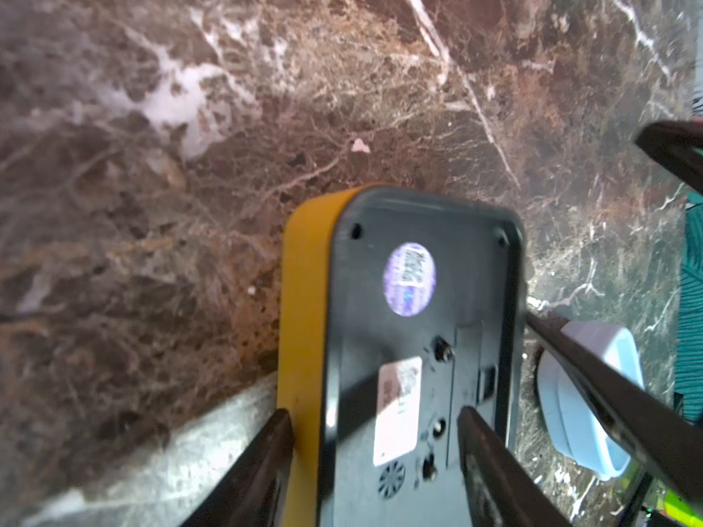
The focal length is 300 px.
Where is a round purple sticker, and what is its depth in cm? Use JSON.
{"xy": [408, 271], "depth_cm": 10.0}
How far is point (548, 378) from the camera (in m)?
0.223
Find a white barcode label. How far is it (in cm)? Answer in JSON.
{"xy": [400, 376], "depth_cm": 10.1}
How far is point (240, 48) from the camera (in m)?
0.098
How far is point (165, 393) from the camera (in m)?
0.094
